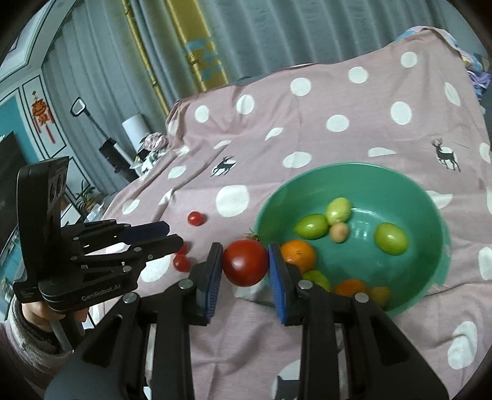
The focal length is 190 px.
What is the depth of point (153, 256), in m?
0.148
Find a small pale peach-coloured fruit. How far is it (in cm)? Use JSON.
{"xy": [339, 232], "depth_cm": 21.9}
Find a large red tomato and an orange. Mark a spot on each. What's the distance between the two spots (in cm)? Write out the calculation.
Large red tomato: pixel (245, 262), depth ~ 10.8 cm
Orange: pixel (297, 256), depth ~ 19.4 cm
Difference in the image plane ~ 6.0 cm
Depth difference = 19.4 - 10.8 = 8.6 cm
Distance = sqrt(difference in the image plane**2 + depth difference**2) = sqrt(6.0**2 + 8.6**2) = 10.5 cm
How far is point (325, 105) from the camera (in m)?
0.488
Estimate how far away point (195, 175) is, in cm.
49.9
